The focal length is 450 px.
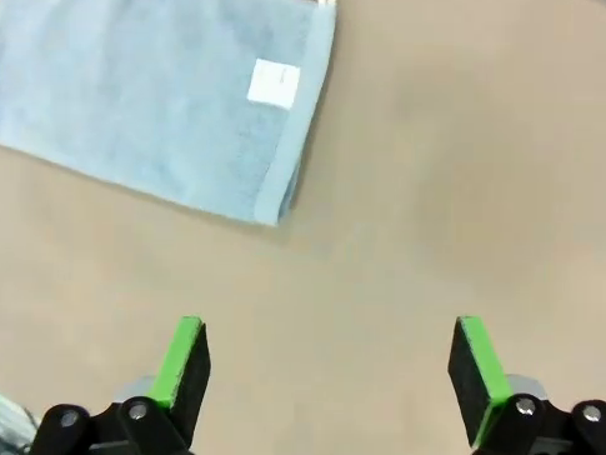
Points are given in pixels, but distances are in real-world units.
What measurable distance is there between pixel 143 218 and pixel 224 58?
149mm

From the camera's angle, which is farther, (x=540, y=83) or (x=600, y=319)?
(x=600, y=319)

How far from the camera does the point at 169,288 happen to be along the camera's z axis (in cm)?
37.8

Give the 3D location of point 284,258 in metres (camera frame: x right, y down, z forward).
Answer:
(-0.015, 0.024, 0.357)

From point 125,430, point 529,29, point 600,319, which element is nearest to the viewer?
point 125,430

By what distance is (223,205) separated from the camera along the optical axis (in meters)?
0.352

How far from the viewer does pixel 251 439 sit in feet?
1.322

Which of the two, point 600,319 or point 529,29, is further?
point 600,319

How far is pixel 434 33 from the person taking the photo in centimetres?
30.7

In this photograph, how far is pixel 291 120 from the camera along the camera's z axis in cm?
33.1

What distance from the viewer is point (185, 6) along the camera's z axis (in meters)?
0.324

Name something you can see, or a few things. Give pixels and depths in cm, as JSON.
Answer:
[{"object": "towel", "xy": [153, 91], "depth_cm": 34.1}]

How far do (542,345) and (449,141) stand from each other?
19.4 centimetres

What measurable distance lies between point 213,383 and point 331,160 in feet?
0.743

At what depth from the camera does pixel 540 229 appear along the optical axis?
1.064 feet

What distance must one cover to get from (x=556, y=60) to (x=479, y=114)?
8.1cm

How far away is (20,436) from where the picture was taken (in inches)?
25.68

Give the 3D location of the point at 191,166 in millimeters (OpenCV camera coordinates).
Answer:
(-88, -48, 350)
